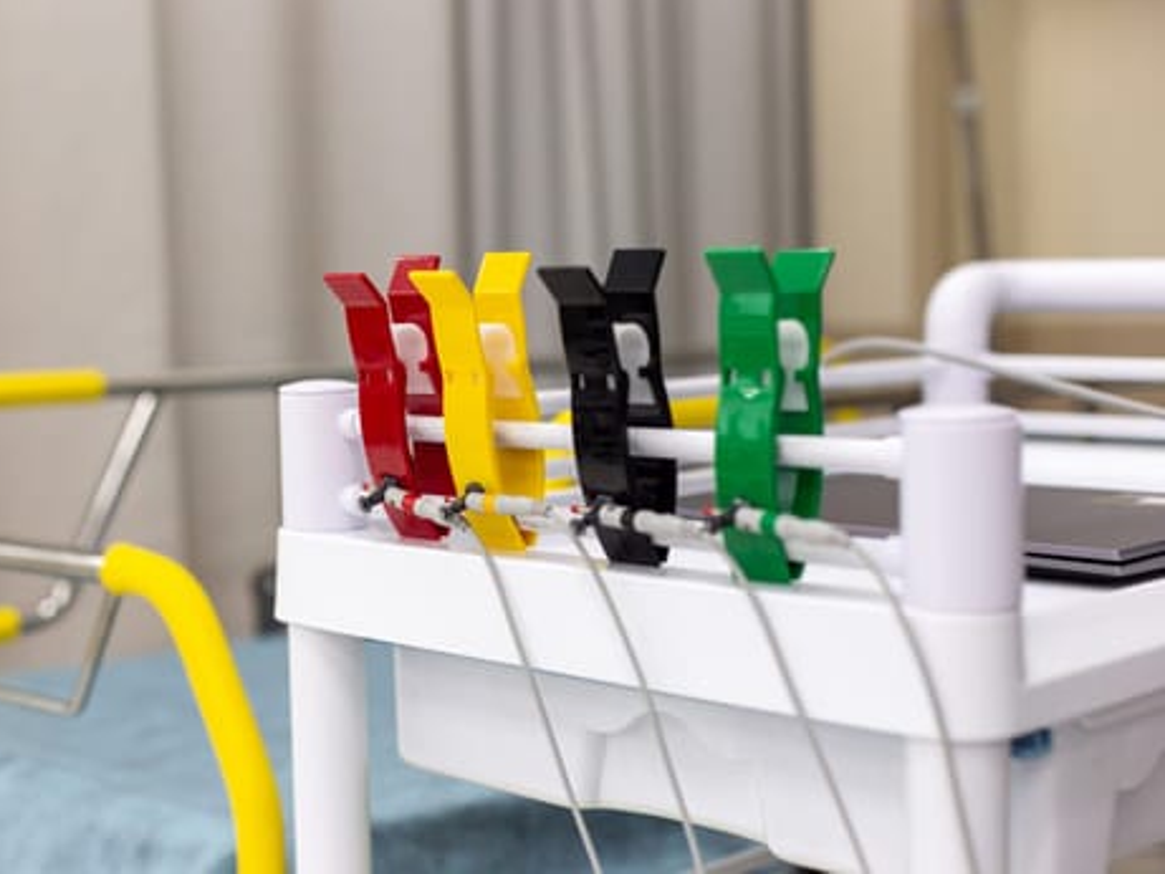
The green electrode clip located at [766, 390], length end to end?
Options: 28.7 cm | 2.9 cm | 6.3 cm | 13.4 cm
13.4 cm
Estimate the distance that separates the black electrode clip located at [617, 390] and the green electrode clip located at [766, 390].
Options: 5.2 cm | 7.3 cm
7.3 cm
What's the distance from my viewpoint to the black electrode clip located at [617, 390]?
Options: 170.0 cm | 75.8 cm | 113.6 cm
113.6 cm
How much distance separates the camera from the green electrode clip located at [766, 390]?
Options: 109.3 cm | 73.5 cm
109.3 cm
